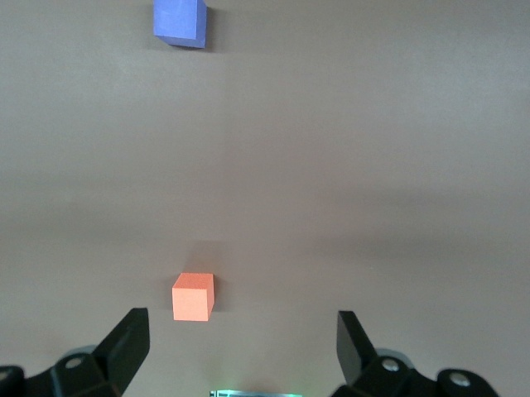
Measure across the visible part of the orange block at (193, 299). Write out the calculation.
Physical size ≈ 8.3 cm
Opposite edges: (193, 273), (193, 320)
Apparent size = 320 - 273 = 47 px
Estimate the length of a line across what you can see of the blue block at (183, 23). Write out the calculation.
Physical size ≈ 7.6 cm
Opposite edges: (153, 23), (205, 23)
Apparent size = 205 - 153 = 52 px
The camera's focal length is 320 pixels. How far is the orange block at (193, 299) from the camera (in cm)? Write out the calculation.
Distance = focal length * physical size / apparent size = 320 * 8.3 / 47 = 56.5 cm
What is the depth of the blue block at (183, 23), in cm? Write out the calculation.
Distance = focal length * physical size / apparent size = 320 * 7.6 / 52 = 46.8 cm
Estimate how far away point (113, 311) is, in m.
0.63
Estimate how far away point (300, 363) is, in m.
0.65
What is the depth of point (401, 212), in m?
0.56
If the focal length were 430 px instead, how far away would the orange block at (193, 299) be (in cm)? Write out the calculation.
Distance = focal length * physical size / apparent size = 430 * 8.3 / 47 = 75.9 cm
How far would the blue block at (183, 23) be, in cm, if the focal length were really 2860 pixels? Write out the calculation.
Distance = focal length * physical size / apparent size = 2860 * 7.6 / 52 = 418.0 cm
